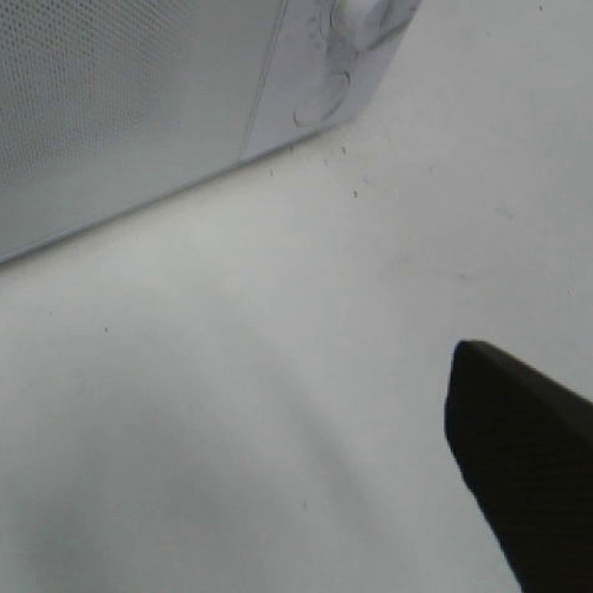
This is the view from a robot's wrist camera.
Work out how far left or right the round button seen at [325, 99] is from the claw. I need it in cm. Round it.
Right by 6 centimeters.
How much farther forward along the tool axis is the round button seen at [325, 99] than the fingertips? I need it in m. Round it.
0.23 meters.
